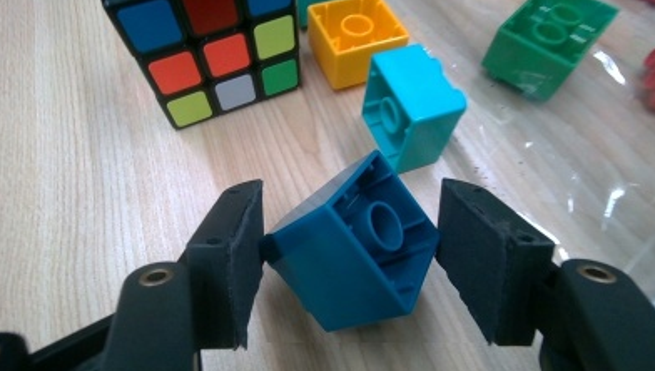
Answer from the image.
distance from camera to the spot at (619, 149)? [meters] 0.146 meters.
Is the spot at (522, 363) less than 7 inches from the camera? Yes.
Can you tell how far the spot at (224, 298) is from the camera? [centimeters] 6.6 centimeters.
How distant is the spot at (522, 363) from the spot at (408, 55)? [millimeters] 102 millimeters.
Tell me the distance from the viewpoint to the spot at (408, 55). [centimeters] 12.4 centimeters.
